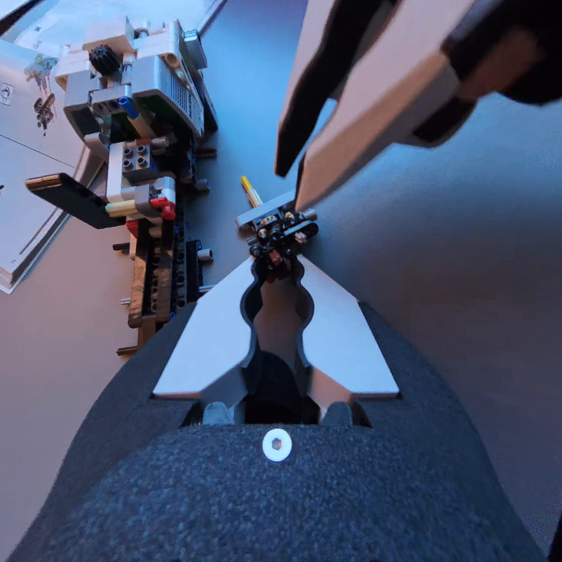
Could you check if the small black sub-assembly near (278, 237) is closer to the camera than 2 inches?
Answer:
no
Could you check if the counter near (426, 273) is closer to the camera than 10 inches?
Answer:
yes
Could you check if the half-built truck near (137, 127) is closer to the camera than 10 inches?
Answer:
yes
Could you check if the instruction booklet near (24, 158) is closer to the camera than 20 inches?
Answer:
yes
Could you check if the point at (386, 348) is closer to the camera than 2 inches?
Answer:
no
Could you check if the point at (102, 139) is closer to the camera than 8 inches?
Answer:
yes
